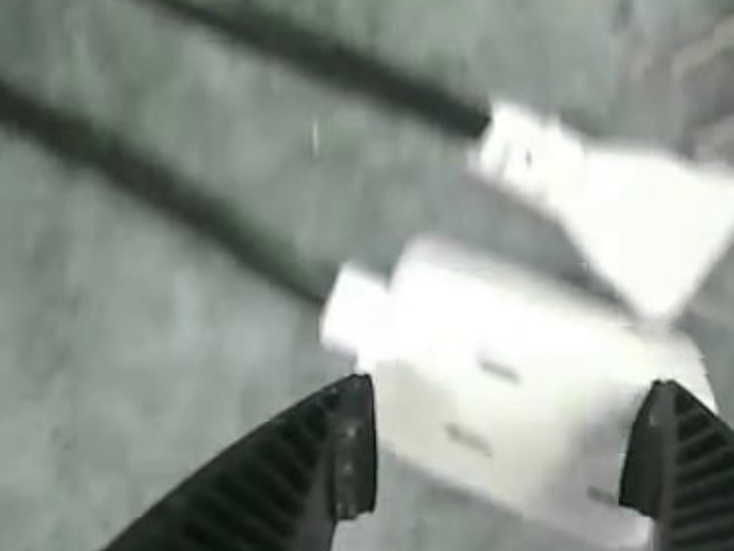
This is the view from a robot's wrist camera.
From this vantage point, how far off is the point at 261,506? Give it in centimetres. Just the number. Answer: 10.2
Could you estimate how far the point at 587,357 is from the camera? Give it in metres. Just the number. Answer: 0.123
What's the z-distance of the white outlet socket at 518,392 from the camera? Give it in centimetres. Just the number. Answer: 12.5
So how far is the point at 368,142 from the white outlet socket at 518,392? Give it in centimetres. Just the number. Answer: 4.3
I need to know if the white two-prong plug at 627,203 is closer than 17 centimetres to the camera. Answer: yes
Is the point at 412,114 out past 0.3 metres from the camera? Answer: no
